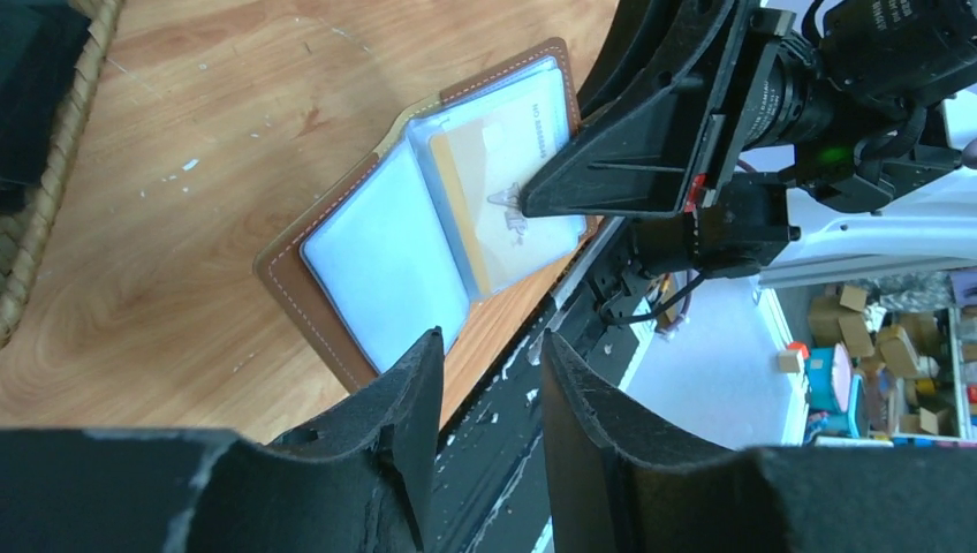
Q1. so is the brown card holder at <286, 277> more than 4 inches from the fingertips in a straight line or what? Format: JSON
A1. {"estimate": false}

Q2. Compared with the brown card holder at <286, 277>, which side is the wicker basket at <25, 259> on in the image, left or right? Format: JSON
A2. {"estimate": "left"}

